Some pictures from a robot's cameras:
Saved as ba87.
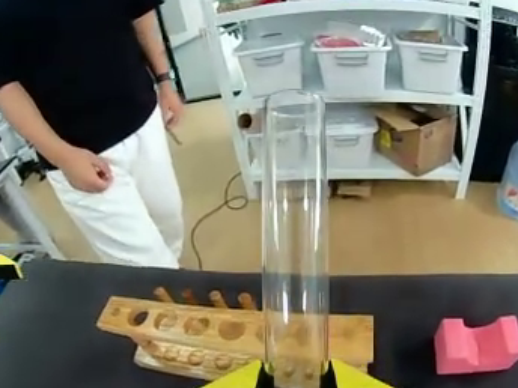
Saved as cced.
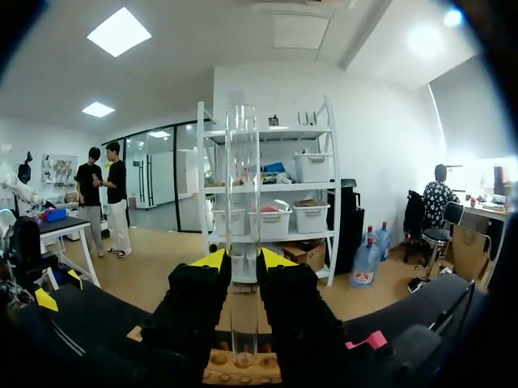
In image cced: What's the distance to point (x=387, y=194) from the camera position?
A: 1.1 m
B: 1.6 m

B

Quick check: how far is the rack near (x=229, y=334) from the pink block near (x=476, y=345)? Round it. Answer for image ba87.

0.2 m

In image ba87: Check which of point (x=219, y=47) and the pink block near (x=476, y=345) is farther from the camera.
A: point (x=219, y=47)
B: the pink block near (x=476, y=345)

A

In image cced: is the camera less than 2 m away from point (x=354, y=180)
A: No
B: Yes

B

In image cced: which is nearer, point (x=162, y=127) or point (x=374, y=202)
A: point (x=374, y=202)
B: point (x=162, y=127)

A

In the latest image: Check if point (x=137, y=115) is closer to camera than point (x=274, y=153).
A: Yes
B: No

B

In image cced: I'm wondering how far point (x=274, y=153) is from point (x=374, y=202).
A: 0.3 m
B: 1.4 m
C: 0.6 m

B

